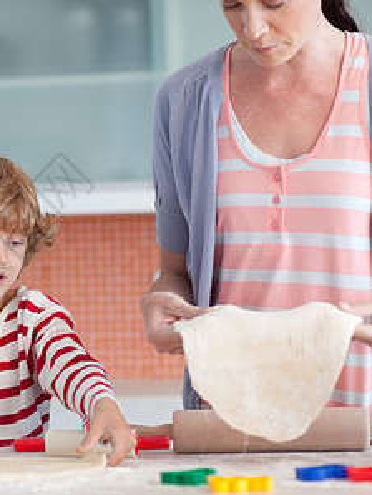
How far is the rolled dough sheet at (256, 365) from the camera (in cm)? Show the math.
Edge pixels: (174, 324), (360, 324)
True span ≈ 23.8 cm
Apparent span = 360 − 174 = 186 px
Focal length ≈ 1790 px
Depth = focal length × true span / apparent span = 1790 × 23.8 / 186 = 229.0 cm
